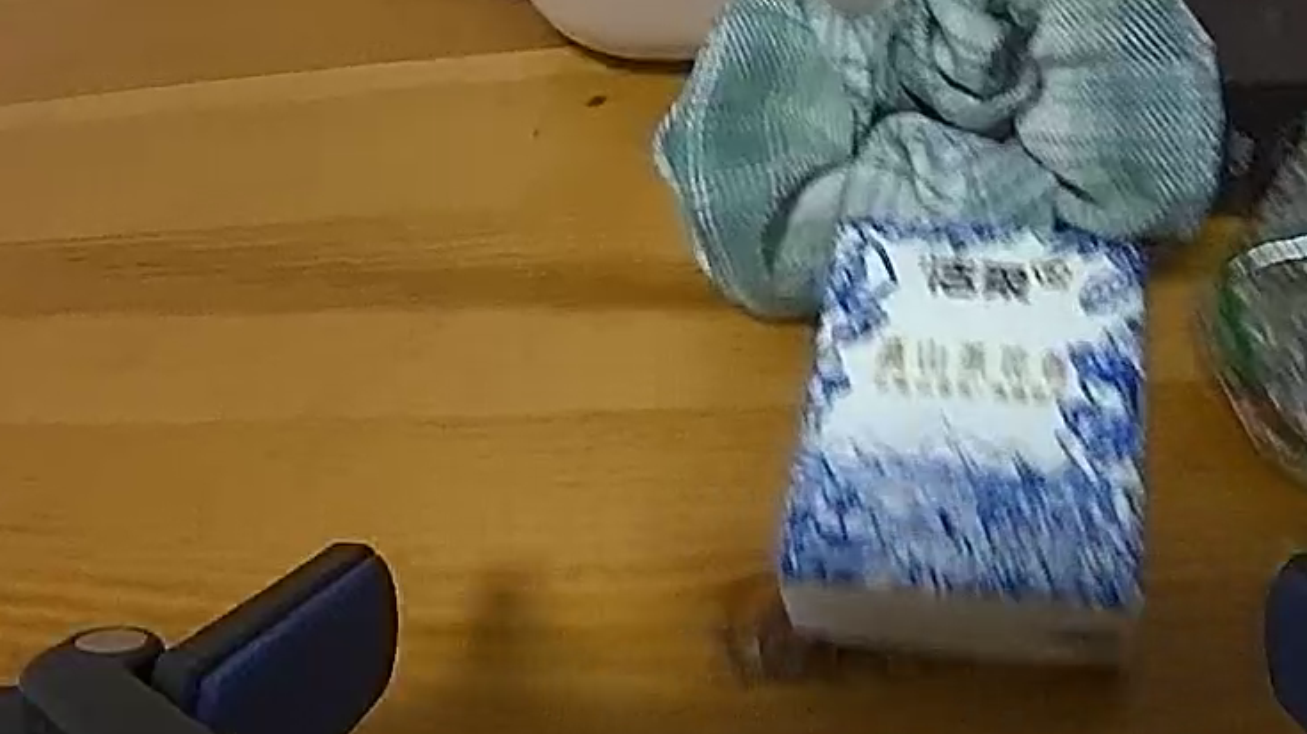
[request] Imagine wiping the image blank with a sideways stroke beginning at the left border. Does the green checked scrunchie vanish ahead of the centre point?
1) no
2) yes
[reply] 1
[request] If this photo were printed on thin paper, held up to a light and viewed from the back, on which side would the blue-and-white tissue pack be: right or left?
1) right
2) left
[reply] 2
[request] Suppose the planner mirrors the frame horizontally. Which side, right or left, holds the blue-and-white tissue pack?
1) left
2) right
[reply] 1
